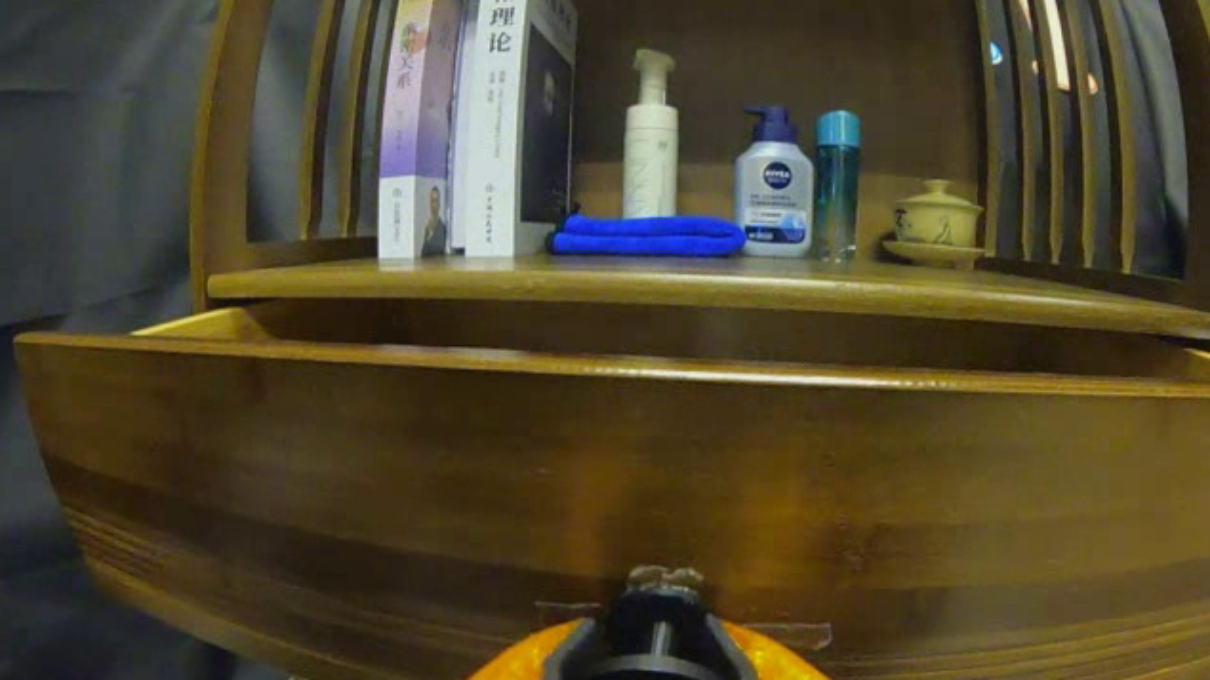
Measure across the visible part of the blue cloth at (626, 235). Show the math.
Physical span ≈ 13.7 cm
Edge pixels: (553, 235), (742, 237)
Span in pixels = √((742 − 553)² + (237 − 235)²) = 189 px
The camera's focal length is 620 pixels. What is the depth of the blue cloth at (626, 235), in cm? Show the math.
Depth = focal length × physical span / span in pixels = 620 × 13.7 / 189 = 44.9 cm
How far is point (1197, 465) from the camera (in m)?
0.131
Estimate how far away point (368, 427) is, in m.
0.149
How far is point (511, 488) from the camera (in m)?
0.150
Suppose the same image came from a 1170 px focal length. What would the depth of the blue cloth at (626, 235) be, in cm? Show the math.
Depth = focal length × physical span / span in pixels = 1170 × 13.7 / 189 = 84.8 cm
